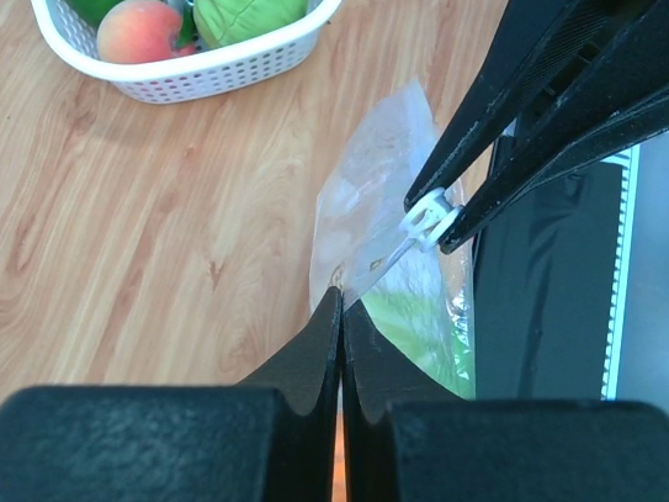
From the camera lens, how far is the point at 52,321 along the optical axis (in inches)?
15.19

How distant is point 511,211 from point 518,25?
0.35 metres

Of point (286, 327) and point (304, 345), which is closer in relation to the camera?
point (304, 345)

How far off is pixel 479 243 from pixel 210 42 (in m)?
0.28

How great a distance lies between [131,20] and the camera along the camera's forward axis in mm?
362

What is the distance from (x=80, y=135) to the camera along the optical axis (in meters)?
0.42

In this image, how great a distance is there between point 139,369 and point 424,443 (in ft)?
1.28

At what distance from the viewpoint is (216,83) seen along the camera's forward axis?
1.324 feet

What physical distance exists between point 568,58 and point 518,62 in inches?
0.71

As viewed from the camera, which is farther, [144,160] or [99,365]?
[144,160]

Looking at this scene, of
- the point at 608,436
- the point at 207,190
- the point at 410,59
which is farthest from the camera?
the point at 410,59

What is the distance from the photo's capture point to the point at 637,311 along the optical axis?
1.322ft

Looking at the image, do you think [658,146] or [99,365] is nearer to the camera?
[99,365]

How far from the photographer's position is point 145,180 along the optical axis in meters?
0.42

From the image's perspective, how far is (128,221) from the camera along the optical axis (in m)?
0.41

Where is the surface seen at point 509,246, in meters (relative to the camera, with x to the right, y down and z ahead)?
(0.152, -0.004, 0.413)

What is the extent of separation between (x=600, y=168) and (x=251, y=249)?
0.32m

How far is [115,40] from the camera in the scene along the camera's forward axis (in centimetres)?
36.5

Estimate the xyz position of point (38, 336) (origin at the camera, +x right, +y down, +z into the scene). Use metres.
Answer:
(-0.233, 0.067, 0.383)

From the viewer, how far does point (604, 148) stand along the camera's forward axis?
0.12 metres

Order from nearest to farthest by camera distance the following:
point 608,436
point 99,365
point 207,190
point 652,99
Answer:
point 608,436 → point 652,99 → point 99,365 → point 207,190

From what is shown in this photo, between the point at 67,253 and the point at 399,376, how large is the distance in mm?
392

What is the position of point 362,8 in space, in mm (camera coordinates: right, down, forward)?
(28, -240, 466)
